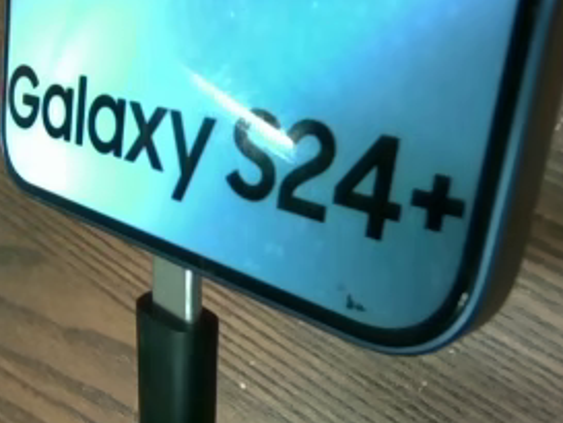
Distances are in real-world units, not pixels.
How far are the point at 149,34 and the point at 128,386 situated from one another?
15.2cm

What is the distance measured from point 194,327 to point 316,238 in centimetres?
2.5

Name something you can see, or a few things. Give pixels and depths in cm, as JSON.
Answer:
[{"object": "phone", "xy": [302, 27], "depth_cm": 6.3}]

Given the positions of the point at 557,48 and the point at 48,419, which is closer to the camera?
the point at 557,48

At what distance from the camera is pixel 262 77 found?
66 millimetres

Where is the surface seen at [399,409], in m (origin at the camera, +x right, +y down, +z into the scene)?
(0.029, 0.049, 0.170)

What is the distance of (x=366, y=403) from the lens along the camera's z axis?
17.3 centimetres

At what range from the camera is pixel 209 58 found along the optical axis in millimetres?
69

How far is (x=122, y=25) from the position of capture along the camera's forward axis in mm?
76

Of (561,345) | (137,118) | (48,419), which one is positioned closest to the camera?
(137,118)

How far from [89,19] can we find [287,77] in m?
0.030

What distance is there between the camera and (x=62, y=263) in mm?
214

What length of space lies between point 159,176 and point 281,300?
0.021 meters

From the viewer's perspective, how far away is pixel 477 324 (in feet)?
0.193

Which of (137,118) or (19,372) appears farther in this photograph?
(19,372)

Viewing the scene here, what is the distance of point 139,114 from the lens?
0.249 feet

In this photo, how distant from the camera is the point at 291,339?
18.2 centimetres

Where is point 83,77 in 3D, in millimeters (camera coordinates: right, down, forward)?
(-25, -17, 82)
